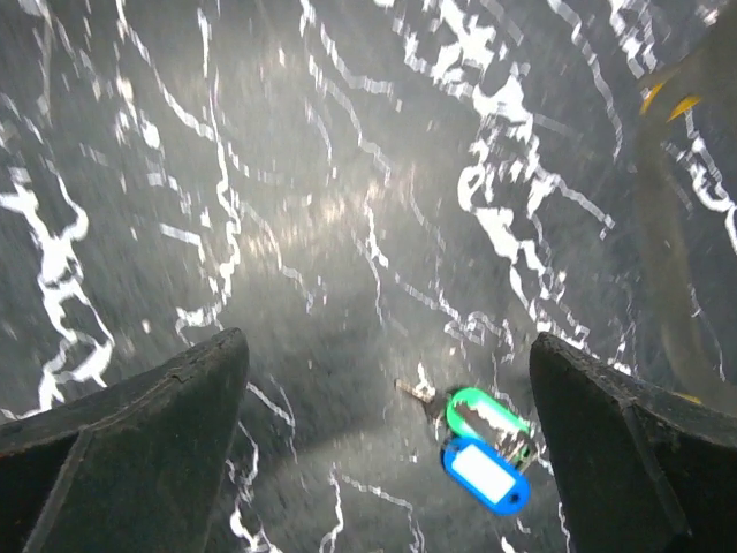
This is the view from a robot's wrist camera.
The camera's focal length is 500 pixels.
Relative to the camera, the spot at <562, 59> sits at a depth of 27 cm.
The image puts the spot at <169, 186> at a depth of 22 cm.
The range from the camera to the spot at <27, 323> is 20 cm.
